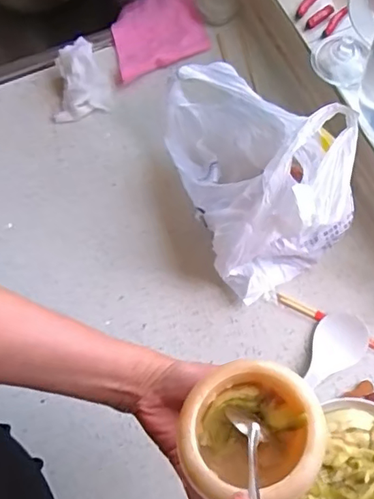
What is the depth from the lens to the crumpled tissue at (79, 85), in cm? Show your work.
Edges: (79, 37), (79, 120)
True span across the view: about 11.9 cm
Span in the image = 120 - 37 = 83 px
Focal length: about 520 px
Depth = focal length * true span / span in the image = 520 * 11.9 / 83 = 74.6 cm
